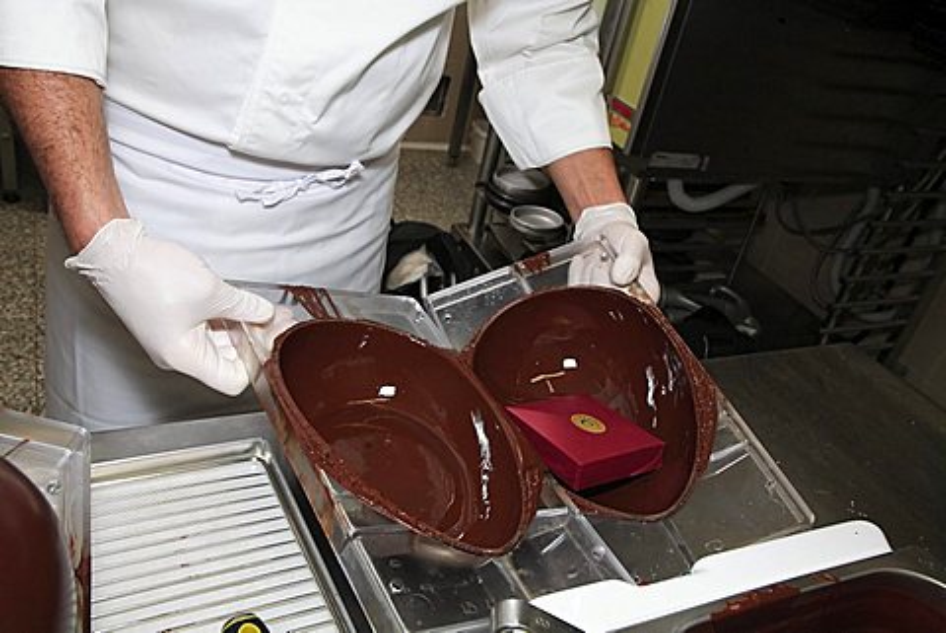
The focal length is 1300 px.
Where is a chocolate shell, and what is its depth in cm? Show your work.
Position in the image: (406, 432)
Edge pixels: (280, 336), (529, 523)
Size in the image = √((529 - 280)² + (523 - 336)²) = 311 px
Physical size ≈ 27.2 cm
Depth = focal length · physical size / size in the image = 1300 · 27.2 / 311 = 113.7 cm
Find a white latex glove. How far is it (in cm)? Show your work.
Position in the image: (170, 302)
Edge pixels: (93, 237), (247, 377)
Size in the image = √((247 - 93)² + (377 - 237)²) = 208 px
Physical size ≈ 18.2 cm
Depth = focal length · physical size / size in the image = 1300 · 18.2 / 208 = 113.8 cm
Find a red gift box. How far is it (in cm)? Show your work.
Position in the image: (588, 440)
Edge pixels: (507, 409), (659, 466)
Size in the image = √((659 - 507)² + (466 - 409)²) = 162 px
Physical size ≈ 14.4 cm
Depth = focal length · physical size / size in the image = 1300 · 14.4 / 162 = 115.6 cm
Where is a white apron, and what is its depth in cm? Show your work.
Position in the image: (227, 239)
Edge pixels: (46, 377), (397, 152)
Size in the image = √((397 - 46)² + (377 - 152)²) = 417 px
Physical size ≈ 46.6 cm
Depth = focal length · physical size / size in the image = 1300 · 46.6 / 417 = 145.3 cm
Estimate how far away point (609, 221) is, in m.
1.545
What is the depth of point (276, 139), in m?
1.327
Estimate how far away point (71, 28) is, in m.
1.108
